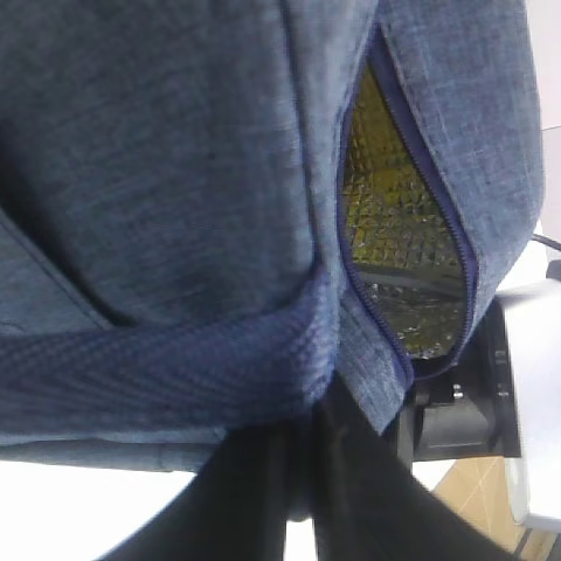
Question: What offset, measured in the gripper's frame, separates the fingertips from the handle strap at column 149, row 369 (centimetres)? Reply in plain English.
Answer: 2.4 cm left, 2.5 cm up and 2.3 cm back in the hand's frame.

